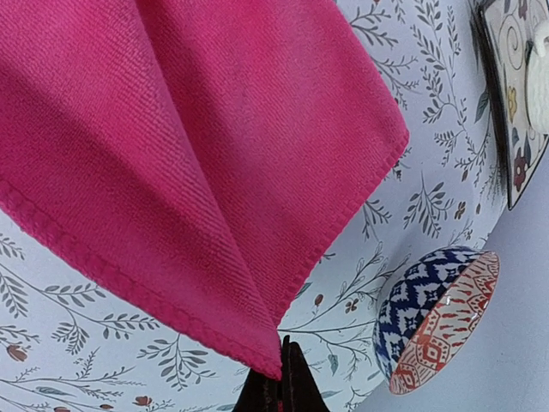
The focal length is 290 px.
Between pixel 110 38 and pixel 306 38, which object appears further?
pixel 306 38

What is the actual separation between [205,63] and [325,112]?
55 mm

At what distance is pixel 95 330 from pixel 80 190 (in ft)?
0.260

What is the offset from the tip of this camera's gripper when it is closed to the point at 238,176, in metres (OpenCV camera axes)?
(-0.015, -0.063, 0.017)

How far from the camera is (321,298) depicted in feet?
0.554

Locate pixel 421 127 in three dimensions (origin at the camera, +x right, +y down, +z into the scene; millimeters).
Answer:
(89, -47, 159)

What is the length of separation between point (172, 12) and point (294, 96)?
0.058 meters

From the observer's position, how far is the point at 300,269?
0.426ft

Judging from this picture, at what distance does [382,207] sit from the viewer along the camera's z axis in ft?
0.542

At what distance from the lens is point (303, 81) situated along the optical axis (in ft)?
0.369

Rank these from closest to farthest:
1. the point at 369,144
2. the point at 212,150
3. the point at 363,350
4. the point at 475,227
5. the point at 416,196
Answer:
the point at 212,150 → the point at 369,144 → the point at 416,196 → the point at 363,350 → the point at 475,227

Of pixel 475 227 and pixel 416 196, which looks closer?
pixel 416 196

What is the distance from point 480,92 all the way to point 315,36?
163 millimetres

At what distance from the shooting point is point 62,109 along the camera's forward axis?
7.2cm

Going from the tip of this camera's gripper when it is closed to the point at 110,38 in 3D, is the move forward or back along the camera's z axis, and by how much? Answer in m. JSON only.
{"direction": "back", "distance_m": 0.022}

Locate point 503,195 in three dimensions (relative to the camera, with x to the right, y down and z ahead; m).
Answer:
(0.251, -0.010, 0.255)

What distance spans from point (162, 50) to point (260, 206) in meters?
0.070

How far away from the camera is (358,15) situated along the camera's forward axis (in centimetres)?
11.7

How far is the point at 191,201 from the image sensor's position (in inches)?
3.55

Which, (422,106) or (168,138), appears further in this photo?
(422,106)

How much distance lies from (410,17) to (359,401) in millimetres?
352

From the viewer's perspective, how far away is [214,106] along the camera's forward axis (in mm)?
98

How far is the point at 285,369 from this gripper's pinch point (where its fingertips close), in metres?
0.019

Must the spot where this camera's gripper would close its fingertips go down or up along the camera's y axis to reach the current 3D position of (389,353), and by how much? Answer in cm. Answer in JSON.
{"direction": "down", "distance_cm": 3.2}

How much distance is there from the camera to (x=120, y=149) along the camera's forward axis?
81 mm

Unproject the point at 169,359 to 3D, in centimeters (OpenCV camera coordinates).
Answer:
(-5.8, 8.4, 13.7)

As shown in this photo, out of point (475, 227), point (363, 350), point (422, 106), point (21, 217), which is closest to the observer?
point (21, 217)
